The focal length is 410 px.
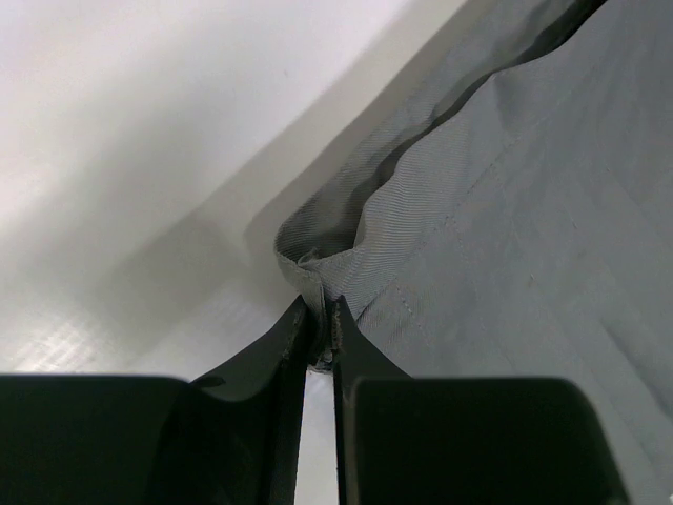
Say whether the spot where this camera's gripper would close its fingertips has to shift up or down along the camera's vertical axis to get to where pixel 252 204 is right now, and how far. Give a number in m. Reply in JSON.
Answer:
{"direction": "up", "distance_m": 0.040}

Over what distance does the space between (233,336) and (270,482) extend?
0.13m

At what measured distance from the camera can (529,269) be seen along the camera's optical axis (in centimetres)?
24.9

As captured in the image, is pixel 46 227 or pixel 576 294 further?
pixel 576 294

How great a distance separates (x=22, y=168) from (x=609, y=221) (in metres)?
0.31

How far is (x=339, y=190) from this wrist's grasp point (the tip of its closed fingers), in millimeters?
71

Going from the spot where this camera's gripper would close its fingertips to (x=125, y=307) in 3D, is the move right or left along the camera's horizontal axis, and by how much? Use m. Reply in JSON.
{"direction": "left", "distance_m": 0.081}

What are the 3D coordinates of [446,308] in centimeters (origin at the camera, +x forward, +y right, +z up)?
(23.1, 6.1, -2.9)

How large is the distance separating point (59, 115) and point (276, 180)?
3.40 inches

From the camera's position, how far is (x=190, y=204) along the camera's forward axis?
0.576 feet

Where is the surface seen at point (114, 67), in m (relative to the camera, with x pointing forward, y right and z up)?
(0.159, -0.087, 0.073)

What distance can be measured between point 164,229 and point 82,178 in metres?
0.04

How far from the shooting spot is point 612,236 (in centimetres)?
26.5

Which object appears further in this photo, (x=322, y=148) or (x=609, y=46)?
(x=609, y=46)

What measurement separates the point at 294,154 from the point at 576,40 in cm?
18.0

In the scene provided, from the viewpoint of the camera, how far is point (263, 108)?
0.18 m

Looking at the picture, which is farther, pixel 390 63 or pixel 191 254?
pixel 390 63

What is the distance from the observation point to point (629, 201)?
26.6 cm

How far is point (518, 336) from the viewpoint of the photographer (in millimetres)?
248

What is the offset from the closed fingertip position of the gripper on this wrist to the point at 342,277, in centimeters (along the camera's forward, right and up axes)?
(2.5, 0.8, 0.8)

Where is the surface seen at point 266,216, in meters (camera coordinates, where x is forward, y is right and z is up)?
(0.189, -0.032, 0.018)

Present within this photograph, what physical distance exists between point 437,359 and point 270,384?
0.585 ft

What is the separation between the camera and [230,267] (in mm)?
185

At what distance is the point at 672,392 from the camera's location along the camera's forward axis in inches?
10.50

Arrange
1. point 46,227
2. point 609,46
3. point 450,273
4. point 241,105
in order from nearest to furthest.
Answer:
point 46,227
point 241,105
point 450,273
point 609,46

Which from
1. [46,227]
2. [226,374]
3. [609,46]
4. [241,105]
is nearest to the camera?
[226,374]

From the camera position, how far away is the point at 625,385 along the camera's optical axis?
0.871 ft
